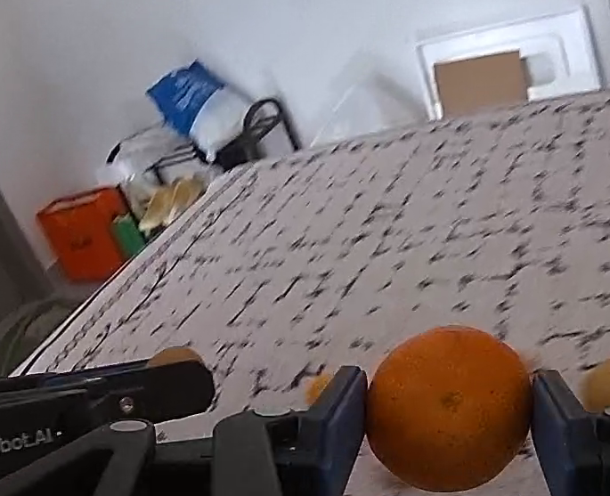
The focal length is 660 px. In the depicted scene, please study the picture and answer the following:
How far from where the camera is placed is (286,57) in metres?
1.933

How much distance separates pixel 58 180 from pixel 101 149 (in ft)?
1.118

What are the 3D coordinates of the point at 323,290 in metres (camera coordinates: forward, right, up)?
(0.357, 0.010, -0.023)

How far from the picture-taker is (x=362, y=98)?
1.717 m

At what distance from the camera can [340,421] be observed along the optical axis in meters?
0.107

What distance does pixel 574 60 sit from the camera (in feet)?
5.048

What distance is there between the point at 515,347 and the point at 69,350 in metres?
0.300

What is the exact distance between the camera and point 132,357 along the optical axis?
1.250ft

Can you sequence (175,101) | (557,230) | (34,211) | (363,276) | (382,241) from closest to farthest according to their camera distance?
1. (557,230)
2. (363,276)
3. (382,241)
4. (175,101)
5. (34,211)

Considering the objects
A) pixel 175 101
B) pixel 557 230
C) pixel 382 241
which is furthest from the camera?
pixel 175 101

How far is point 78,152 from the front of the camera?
2.510m

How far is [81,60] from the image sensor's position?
2.272 m

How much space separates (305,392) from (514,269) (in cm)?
11.1

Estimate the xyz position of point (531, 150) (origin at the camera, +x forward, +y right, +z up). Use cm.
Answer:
(40.7, 14.4, 6.3)

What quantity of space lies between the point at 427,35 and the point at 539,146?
1.397m

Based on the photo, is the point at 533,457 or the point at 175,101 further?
the point at 175,101

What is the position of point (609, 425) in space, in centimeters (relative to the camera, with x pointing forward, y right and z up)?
(9.1, 4.5, -2.8)

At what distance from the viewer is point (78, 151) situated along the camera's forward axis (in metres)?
2.510

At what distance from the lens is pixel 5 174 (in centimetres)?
265.6

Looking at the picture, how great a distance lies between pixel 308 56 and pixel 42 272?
154.5 centimetres

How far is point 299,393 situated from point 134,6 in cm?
204.3

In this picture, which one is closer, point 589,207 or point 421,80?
point 589,207

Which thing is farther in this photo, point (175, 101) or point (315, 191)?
point (175, 101)
